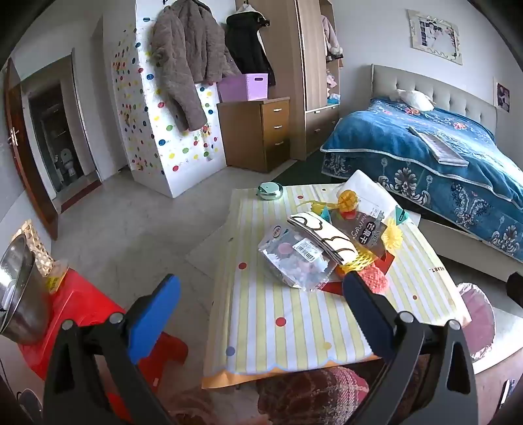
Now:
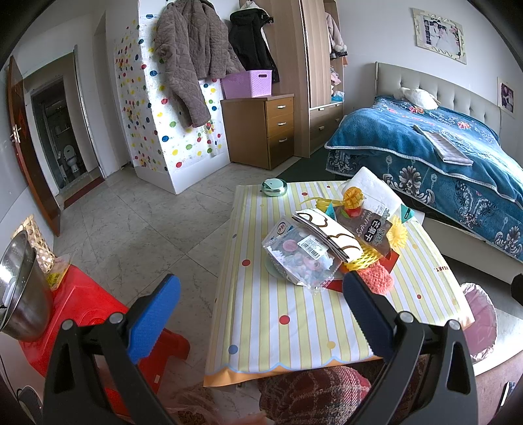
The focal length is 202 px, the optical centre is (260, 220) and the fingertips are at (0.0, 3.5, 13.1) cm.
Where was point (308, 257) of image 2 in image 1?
[303, 260]
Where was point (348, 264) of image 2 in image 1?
[343, 266]
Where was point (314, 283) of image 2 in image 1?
[310, 286]
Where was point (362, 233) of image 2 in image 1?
[357, 236]
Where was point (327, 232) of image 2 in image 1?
[321, 235]
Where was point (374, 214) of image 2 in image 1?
[369, 217]
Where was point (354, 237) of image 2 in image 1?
[349, 239]
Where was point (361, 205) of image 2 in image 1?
[355, 208]
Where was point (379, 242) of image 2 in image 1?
[374, 244]
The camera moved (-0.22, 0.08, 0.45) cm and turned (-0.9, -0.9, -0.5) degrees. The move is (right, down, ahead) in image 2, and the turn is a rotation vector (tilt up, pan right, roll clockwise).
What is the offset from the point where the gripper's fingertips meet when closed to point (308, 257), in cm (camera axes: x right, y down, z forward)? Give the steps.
Same point in image 1: (303, 260)
Lens distortion: small
Without the rotation = (303, 260) rotated by (0.9, 0.9, 0.5) degrees = (306, 257)
Disparity in x = 306 - 308 = -2 px, too small to triangulate
Estimated depth ≈ 25.0 cm
Right of the camera ≈ 6.1 cm
Down from the camera ≈ 4.7 cm
From the fingertips = (right, down, depth) - fingertips = (6.1, 4.7, 25.0) - (0.0, 3.5, 13.1) = (6.1, 1.2, 11.9) cm
Between the fingers? no
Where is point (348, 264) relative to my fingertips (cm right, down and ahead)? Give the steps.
Same point in image 1: (343, 266)
Lens distortion: small
Without the rotation = (343, 266) rotated by (0.9, 0.9, 0.5) degrees = (346, 264)
Disparity in x = 346 - 348 = -2 px, too small to triangulate
Estimated depth ≈ 28.3 cm
Right of the camera ≈ 13.4 cm
Down from the camera ≈ 6.6 cm
From the fingertips = (right, down, depth) - fingertips = (13.4, 6.6, 28.3) - (0.0, 3.5, 13.1) = (13.4, 3.1, 15.2) cm
Between the fingers? no
